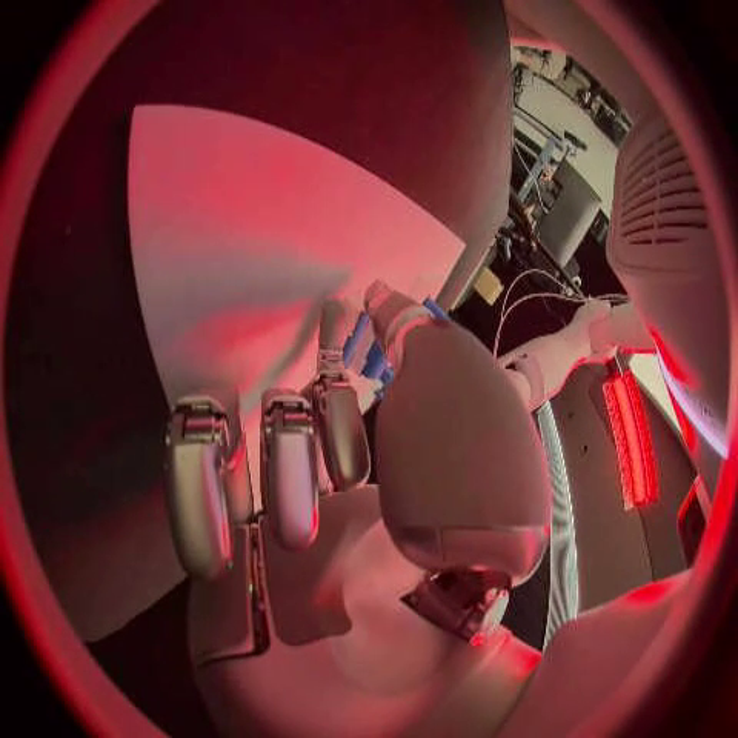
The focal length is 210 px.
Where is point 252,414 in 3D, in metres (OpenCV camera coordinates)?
(-0.077, 0.026, 0.129)

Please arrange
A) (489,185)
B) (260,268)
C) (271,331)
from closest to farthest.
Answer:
(260,268)
(271,331)
(489,185)

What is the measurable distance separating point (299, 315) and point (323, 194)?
0.177 ft

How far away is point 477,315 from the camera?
8.091ft

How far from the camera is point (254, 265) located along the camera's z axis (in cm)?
7.0

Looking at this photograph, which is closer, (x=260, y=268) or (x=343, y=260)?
(x=260, y=268)

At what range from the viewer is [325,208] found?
0.08 meters

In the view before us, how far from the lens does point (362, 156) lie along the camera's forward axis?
7.4cm

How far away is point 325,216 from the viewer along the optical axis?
82 mm

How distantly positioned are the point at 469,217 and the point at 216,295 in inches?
12.04

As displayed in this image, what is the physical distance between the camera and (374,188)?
3.63 inches

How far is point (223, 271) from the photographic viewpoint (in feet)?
0.20

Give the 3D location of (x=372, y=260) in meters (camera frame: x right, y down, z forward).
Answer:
(0.006, -0.058, 0.134)

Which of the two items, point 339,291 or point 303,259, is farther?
point 339,291

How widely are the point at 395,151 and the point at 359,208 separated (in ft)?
0.11

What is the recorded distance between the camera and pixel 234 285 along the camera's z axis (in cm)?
6.8

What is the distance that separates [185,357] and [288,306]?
5.3cm
